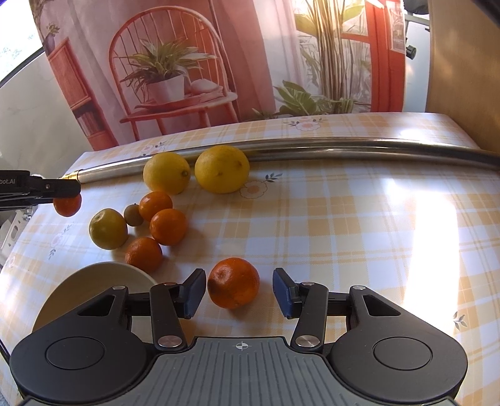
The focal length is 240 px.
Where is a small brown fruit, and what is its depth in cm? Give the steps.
Location: (133, 215)
Opposite edges: (128, 205), (137, 226)
Size in pixels = √((137 − 128)² + (226 − 205)²) = 23 px
Real size ≈ 2.6 cm
Depth = focal length × real size / size in pixels = 240 × 2.6 / 23 = 27.1 cm
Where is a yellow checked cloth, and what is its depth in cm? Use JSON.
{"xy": [359, 234], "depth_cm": 19.0}
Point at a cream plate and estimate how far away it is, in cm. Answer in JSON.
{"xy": [94, 281], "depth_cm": 19.9}
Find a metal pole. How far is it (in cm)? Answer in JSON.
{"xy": [344, 151], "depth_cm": 24.8}
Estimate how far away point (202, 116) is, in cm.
70.0
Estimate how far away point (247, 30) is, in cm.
46.4
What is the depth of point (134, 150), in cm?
43.0
